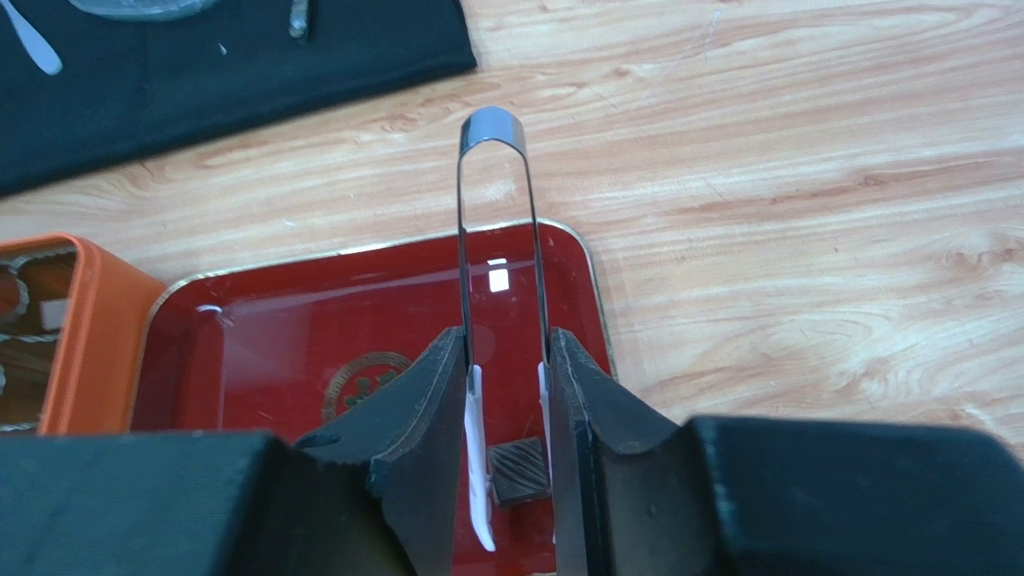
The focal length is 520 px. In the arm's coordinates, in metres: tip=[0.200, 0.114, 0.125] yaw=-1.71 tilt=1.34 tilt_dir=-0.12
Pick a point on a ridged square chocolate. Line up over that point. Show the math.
Ridged square chocolate: pixel (519, 468)
Going straight down, the gripper lands at: (532, 422)
Error right in the image ≈ -0.005 m
Error up in the image ≈ -0.022 m
Image right, in the arm's axes = (cos(yaw), sin(yaw)) = (cos(-1.71), sin(-1.71)) = (-0.139, -0.990)
Image up, in the arm's axes = (-sin(yaw), cos(yaw)) = (0.990, -0.139)
Move = error right · image right + error up · image up = -0.005 · (-0.139, -0.990) + (-0.022) · (0.990, -0.139) = (-0.021, 0.008) m
Goal = tip + move = (0.200, 0.114) + (-0.021, 0.008) = (0.179, 0.122) m
Distance to move = √((-0.021)² + 0.008²) = 0.022 m
Lined up before the move (within 0.02 m)? 0.022 ≥ 0.02, so no
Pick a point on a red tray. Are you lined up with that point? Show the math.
Red tray: pixel (265, 336)
Going straight down, the gripper lands at: (532, 422)
Error right in the image ≈ -0.145 m
Error up in the image ≈ 0.050 m
Image right, in the arm's axes = (cos(yaw), sin(yaw)) = (cos(-1.71), sin(-1.71)) = (-0.139, -0.990)
Image up, in the arm's axes = (-sin(yaw), cos(yaw)) = (0.990, -0.139)
Move = error right · image right + error up · image up = -0.145 · (-0.139, -0.990) + 0.050 · (0.990, -0.139) = (0.070, 0.137) m
Goal = tip + move = (0.200, 0.114) + (0.070, 0.137) = (0.270, 0.251) m
Distance to move = √(0.070² + 0.137²) = 0.154 m
Lined up (within 0.02 m)? 0.154 ≥ 0.02, so no
